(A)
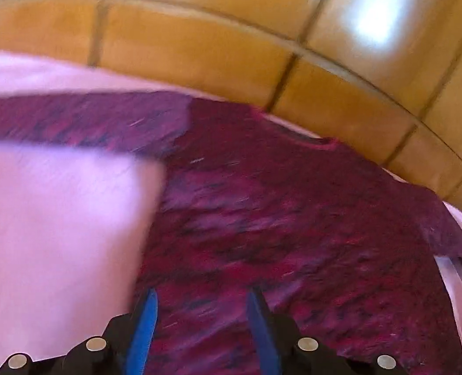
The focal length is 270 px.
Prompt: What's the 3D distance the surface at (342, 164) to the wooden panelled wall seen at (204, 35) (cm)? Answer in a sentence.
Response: I'd say 37 cm.

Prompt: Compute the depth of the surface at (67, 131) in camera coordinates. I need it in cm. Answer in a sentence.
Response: The camera is 26 cm from the surface at (67, 131).

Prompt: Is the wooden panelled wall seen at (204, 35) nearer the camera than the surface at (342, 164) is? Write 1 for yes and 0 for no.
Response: 0

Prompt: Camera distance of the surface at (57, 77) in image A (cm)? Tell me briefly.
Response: 37 cm or so.

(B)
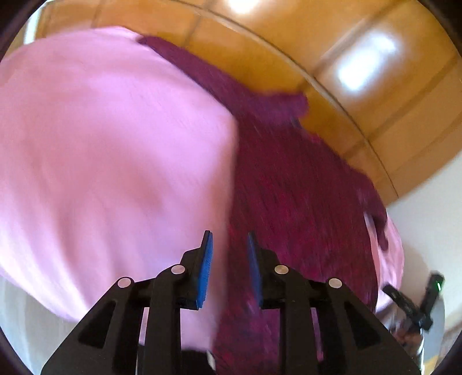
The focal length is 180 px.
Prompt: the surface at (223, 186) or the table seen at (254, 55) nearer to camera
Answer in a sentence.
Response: That's the surface at (223, 186).

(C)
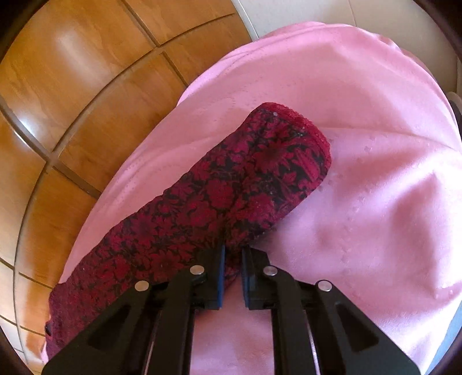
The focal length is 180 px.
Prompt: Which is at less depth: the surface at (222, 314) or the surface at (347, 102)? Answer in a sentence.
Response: The surface at (222, 314) is closer.

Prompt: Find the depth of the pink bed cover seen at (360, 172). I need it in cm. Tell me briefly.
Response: Somewhere near 11 cm.

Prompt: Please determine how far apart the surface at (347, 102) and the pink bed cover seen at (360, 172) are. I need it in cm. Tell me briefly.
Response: Estimated: 10 cm.

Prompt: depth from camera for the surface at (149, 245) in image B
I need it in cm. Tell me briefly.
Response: Estimated at 12 cm.

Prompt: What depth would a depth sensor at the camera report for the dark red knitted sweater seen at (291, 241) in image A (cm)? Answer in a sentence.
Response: Its depth is about 24 cm.

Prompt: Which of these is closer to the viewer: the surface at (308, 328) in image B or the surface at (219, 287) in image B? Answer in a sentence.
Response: The surface at (308, 328) in image B is closest.

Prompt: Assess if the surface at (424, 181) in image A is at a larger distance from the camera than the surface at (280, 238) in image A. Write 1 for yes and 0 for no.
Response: 1

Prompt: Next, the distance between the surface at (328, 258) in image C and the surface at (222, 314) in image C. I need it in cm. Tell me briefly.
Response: 8 cm or so.

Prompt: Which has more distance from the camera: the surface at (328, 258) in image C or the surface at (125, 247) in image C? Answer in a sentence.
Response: The surface at (125, 247) in image C lies farther out.

